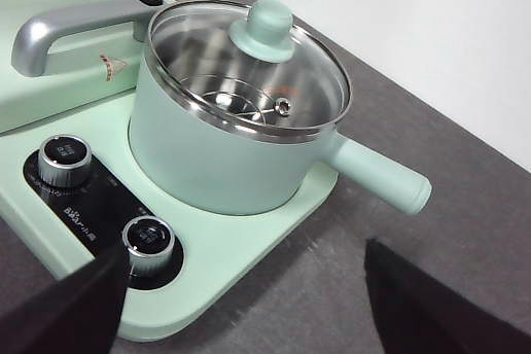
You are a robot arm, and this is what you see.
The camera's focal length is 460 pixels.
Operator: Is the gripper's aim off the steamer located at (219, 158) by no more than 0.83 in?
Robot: No.
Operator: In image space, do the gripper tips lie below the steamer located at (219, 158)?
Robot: Yes.
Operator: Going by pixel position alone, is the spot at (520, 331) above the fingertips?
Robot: No.
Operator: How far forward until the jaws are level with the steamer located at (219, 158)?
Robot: Looks like 0.180 m.
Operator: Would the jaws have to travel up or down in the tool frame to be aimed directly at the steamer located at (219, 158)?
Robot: It's down.
